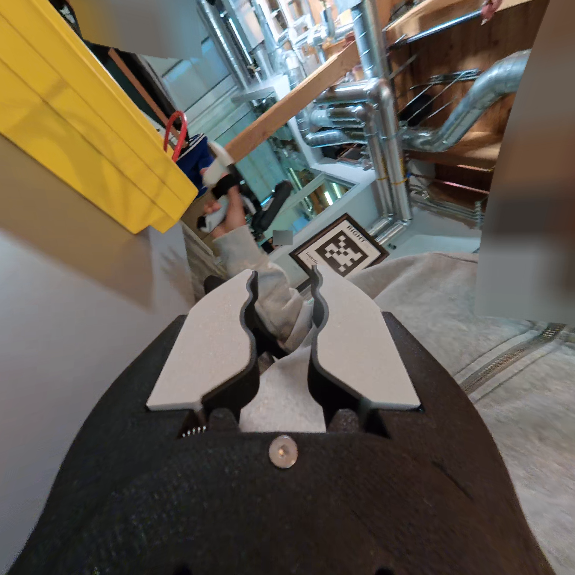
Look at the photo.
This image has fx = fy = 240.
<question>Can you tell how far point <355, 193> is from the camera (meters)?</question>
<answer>About 3.220 m from the camera.</answer>
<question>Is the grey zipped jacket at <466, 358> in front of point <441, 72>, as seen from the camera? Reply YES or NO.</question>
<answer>YES.</answer>
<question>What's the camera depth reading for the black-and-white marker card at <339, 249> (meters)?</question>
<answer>It's roughly 0.939 m from the lens.</answer>
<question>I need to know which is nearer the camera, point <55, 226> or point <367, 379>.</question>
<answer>Point <367, 379> is closer to the camera.</answer>
